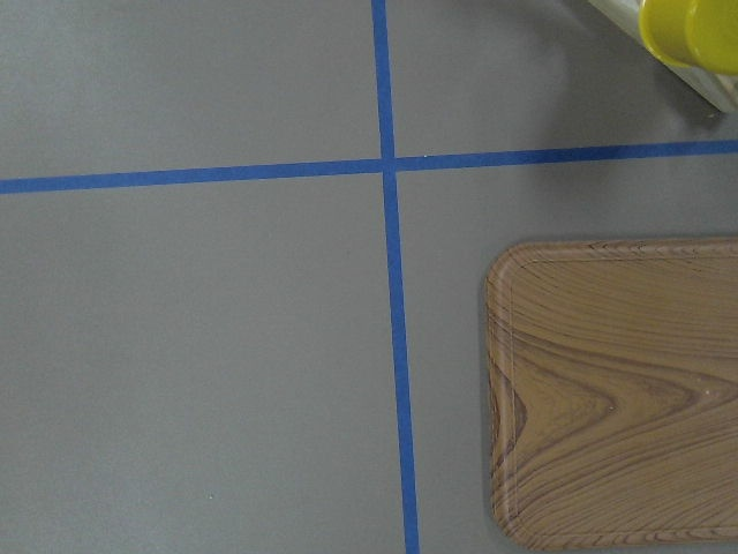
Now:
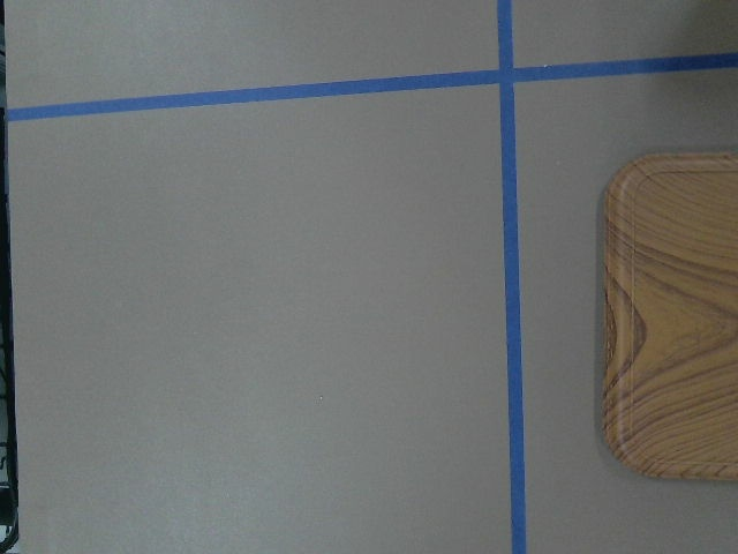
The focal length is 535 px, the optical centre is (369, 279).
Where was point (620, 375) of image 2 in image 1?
[505, 456]
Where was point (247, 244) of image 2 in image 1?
[124, 337]
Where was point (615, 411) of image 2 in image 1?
[501, 491]
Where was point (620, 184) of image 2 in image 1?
[498, 272]
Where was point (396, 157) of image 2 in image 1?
[281, 245]
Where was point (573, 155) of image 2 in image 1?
[454, 242]
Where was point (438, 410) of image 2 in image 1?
[333, 500]
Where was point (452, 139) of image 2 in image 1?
[337, 226]
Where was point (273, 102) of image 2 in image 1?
[149, 187]
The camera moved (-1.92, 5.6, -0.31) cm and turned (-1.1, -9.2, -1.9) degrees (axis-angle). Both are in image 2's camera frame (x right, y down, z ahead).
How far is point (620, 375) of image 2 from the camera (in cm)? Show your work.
In image 1: (505, 456)
Lens distortion: small
Corrected for the turn = (505, 456) rotated by (1.1, 9.2, 1.9) degrees = (594, 460)
Disparity in y = 460 − 375 = 85 px
Pixels from centre = 460 − 279 = 181 px
Depth = (focal length × move down − pixels from centre × move ahead) ÷ disparity = (535 × 5.6 − 181 × (-0.31)) ÷ 85 = (2996 − (-56.11)) ÷ 85 = 3052.11 ÷ 85 = 35.9 cm
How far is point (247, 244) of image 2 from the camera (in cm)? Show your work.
In image 1: (124, 337)
Lens distortion: small
Corrected for the turn = (124, 337) rotated by (1.1, 9.2, 1.9) degrees = (220, 317)
Disparity in y = 317 − 244 = 73 px
Pixels from centre = 317 − 279 = 38 px
Depth = (focal length × move down − pixels from centre × move ahead) ÷ disparity = (535 × 5.6 − 38 × (-0.31)) ÷ 73 = (2996 − (-11.78)) ÷ 73 = 3007.78 ÷ 73 = 41.2 cm
